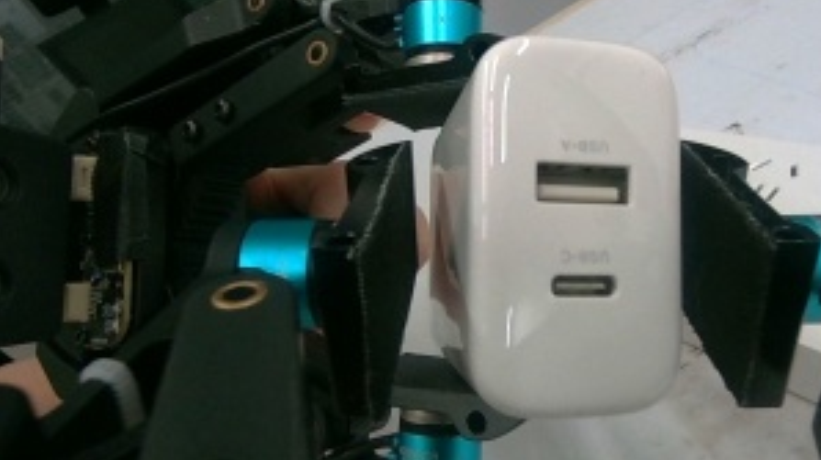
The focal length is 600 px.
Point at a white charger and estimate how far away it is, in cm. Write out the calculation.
Position in the image: (555, 155)
Opposite edges: (555, 39), (555, 414)
Apparent size = 414 - 39 = 375 px
Physical size ≈ 4.9 cm
Distance = focal length × physical size / apparent size = 600 × 4.9 / 375 = 7.8 cm
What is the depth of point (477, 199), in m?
0.077
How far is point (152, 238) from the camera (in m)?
0.130
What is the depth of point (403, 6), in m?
0.117
